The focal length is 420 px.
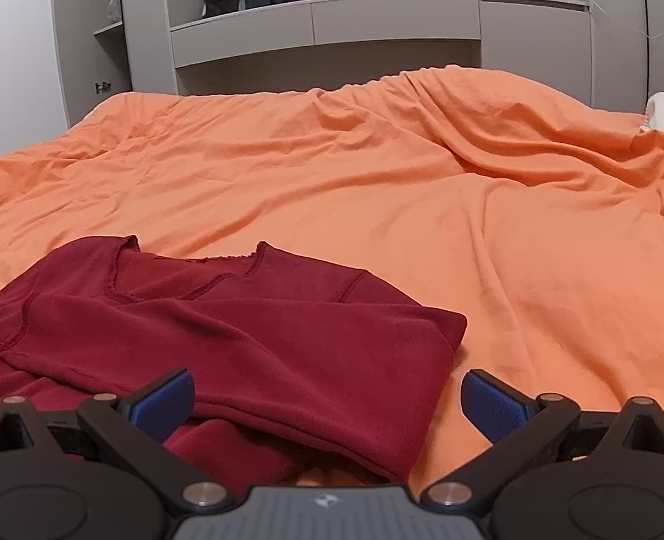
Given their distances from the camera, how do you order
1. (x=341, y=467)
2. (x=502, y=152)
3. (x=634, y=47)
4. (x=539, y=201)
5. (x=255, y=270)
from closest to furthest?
(x=341, y=467) → (x=255, y=270) → (x=539, y=201) → (x=502, y=152) → (x=634, y=47)

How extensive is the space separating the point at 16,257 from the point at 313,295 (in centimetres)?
47.7

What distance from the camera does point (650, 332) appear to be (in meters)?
0.226

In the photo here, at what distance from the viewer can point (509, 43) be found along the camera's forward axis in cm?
135.2

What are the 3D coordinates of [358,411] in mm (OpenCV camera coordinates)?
(13, 69, 196)

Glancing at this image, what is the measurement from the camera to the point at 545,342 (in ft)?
0.883

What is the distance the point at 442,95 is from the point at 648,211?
426 millimetres

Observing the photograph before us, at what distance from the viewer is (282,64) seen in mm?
1744

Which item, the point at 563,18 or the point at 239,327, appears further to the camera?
the point at 563,18

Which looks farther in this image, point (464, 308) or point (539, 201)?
point (539, 201)

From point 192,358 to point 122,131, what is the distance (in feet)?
3.634

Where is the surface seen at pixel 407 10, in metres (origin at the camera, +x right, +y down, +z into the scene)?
(0.293, -1.008, 1.386)

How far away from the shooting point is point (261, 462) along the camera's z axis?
175 millimetres

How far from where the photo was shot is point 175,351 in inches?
10.24

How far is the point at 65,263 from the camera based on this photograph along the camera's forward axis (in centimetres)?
39.6

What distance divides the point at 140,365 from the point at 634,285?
0.362 m

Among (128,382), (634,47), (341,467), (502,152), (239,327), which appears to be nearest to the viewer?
(341,467)

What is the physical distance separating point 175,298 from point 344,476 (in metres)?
0.223

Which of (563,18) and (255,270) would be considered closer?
(255,270)

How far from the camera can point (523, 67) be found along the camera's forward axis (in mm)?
1382

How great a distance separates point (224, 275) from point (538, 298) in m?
0.258

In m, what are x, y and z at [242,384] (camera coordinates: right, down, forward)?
(-0.048, 0.062, 0.218)

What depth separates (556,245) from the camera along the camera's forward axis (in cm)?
34.0
